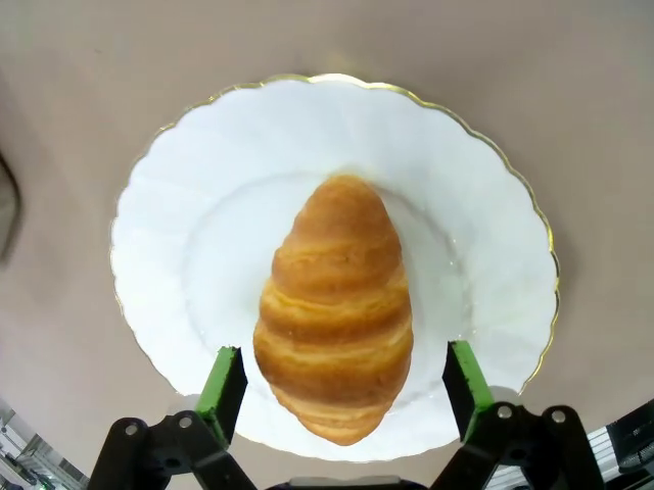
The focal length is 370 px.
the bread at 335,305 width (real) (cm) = 6
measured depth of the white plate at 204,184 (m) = 0.15
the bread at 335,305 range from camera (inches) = 5
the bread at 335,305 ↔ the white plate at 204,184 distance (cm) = 7
